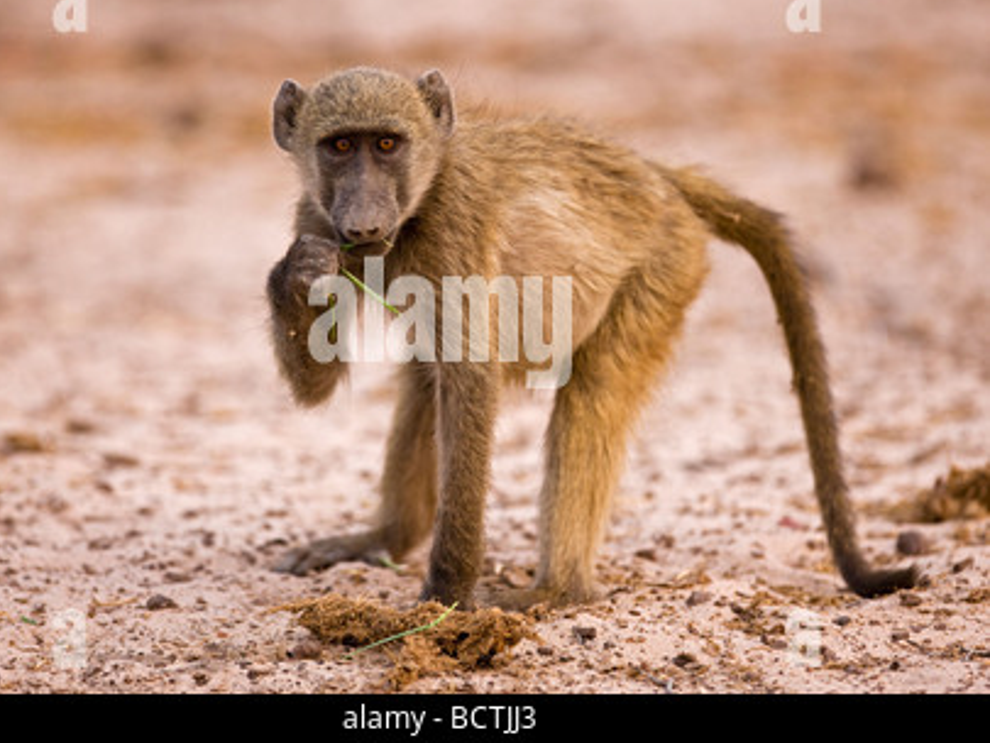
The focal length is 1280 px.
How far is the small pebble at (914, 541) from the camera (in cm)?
544.1
